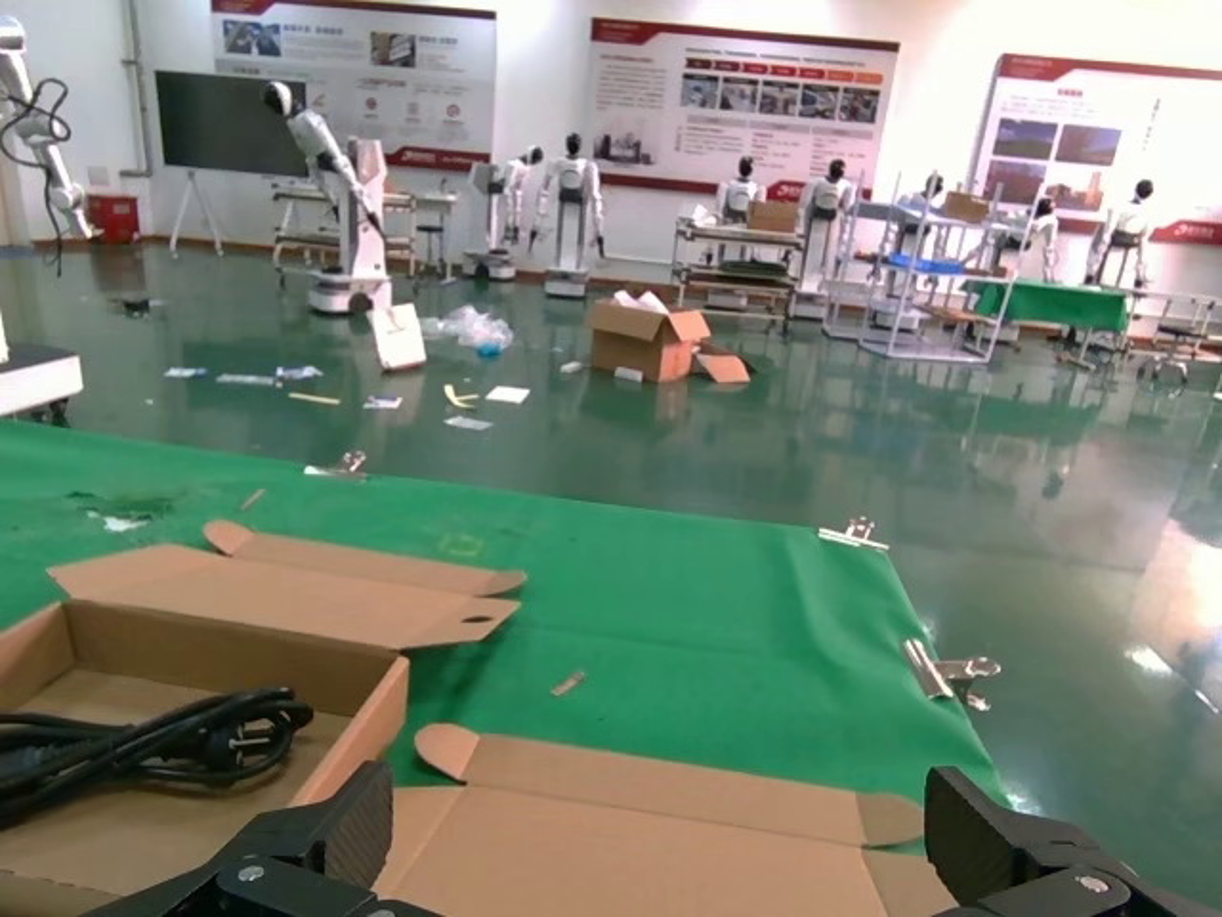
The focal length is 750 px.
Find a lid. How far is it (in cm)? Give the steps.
Pixel: (163, 577)
Edges: (70, 563), (491, 631)
Span in the image = √((491 − 70)² + (631 − 563)²) = 426 px
Real span ≈ 32.2 cm
Distance = focal length × real span ÷ span in the image = 750 × 32.2 ÷ 426 = 56.7 cm
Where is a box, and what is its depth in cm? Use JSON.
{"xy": [167, 625], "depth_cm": 49.4}
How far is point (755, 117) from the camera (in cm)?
652.0
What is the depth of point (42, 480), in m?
0.787
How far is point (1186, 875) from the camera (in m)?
1.379
